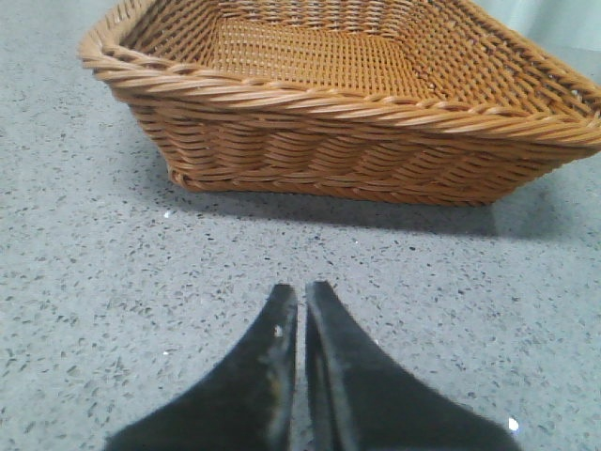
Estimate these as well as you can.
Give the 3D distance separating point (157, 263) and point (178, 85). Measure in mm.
It's about 70 millimeters.
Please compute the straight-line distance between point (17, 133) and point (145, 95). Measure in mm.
Roughly 121 millimeters in a straight line.
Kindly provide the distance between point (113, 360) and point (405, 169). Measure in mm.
Around 143 millimeters, point to point.
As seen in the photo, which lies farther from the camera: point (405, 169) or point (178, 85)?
The farther one is point (405, 169).
